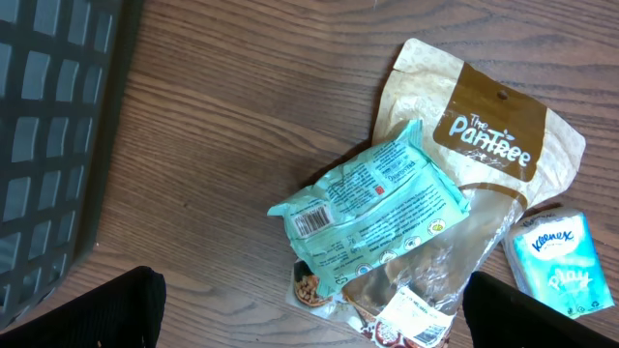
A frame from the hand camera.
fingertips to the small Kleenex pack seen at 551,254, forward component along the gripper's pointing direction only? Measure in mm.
roughly 103 mm
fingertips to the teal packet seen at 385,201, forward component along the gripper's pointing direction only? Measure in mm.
roughly 113 mm
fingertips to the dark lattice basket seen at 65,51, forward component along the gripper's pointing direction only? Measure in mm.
roughly 127 mm
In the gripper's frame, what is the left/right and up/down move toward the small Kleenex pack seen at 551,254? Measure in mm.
right 172 mm, down 76 mm
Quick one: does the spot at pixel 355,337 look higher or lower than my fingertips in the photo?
lower
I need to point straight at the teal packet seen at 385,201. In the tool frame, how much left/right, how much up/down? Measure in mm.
right 51 mm, down 38 mm
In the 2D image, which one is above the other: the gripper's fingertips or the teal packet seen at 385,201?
the teal packet seen at 385,201
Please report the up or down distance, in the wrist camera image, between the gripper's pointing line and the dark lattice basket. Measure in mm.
up 57 mm
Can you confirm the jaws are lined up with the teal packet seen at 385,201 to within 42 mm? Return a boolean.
false
